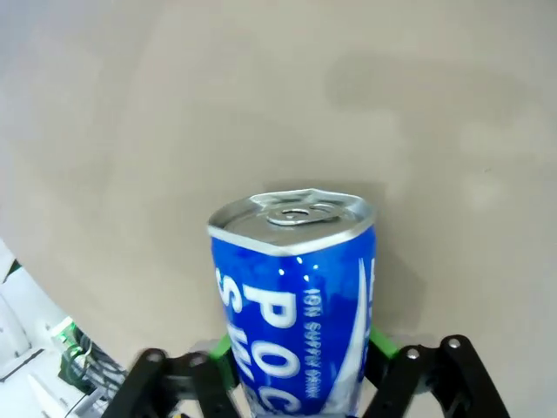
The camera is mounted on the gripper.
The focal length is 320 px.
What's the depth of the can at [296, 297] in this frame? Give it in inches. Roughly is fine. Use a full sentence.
The can at [296, 297] appears at a camera distance of 3 inches.
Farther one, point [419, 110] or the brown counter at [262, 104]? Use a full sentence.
Of point [419, 110] and the brown counter at [262, 104], the more remote from the camera is the brown counter at [262, 104].
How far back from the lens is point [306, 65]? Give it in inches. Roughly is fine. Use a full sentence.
The distance between the lens and point [306, 65] is 5 inches.
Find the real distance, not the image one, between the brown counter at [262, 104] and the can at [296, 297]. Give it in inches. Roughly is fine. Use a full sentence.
The straight-line distance between the brown counter at [262, 104] and the can at [296, 297] is 3 inches.
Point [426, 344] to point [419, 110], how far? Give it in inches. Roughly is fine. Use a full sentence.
The estimated distance from point [419, 110] to point [426, 344] is 4 inches.
